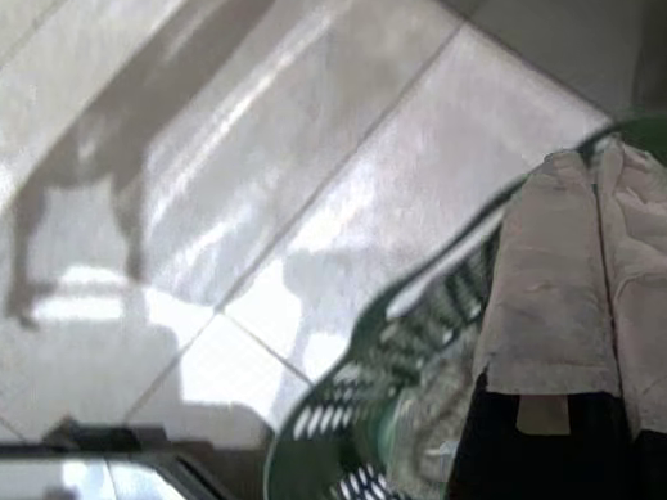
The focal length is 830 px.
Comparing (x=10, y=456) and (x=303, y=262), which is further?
(x=303, y=262)

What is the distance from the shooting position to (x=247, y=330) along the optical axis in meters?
0.850

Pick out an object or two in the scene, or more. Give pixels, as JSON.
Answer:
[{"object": "clothes", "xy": [438, 411]}]

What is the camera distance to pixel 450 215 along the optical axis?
2.682 ft

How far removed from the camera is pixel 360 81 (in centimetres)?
86.2

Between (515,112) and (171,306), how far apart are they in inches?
15.36

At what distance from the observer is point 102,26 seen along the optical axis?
0.922m

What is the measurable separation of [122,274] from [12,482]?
30.2 cm

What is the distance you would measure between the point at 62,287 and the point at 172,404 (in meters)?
0.160

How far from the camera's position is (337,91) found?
867 millimetres

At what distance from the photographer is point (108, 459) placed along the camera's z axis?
1.982 ft

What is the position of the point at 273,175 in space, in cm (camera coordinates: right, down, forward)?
(-5.6, -7.6, 86.6)

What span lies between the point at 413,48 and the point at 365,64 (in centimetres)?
5.2

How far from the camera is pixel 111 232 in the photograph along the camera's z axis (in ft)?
2.917

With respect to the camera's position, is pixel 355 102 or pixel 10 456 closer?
pixel 10 456

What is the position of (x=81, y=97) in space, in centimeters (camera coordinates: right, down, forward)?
(-24.8, -15.7, 91.4)

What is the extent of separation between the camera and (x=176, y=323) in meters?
0.865
